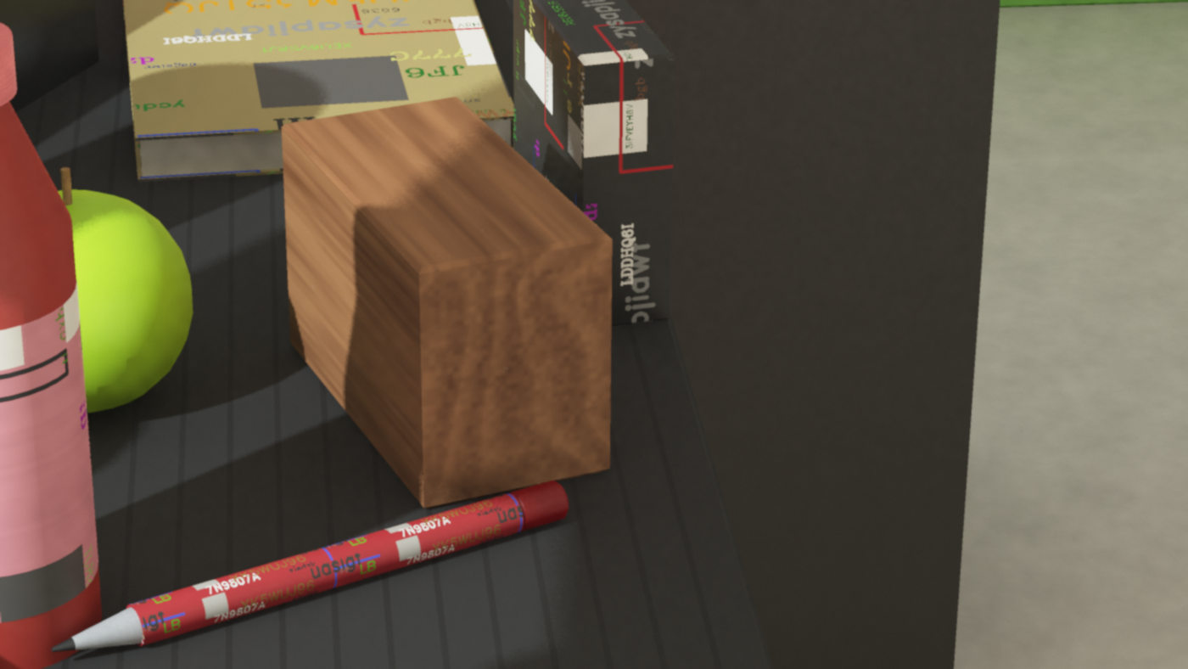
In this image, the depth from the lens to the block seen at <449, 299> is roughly 77.5 centimeters.
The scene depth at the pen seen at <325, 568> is 75.7 centimeters.
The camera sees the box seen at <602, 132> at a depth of 86.9 centimeters.
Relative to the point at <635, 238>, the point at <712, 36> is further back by 125.5 centimeters.
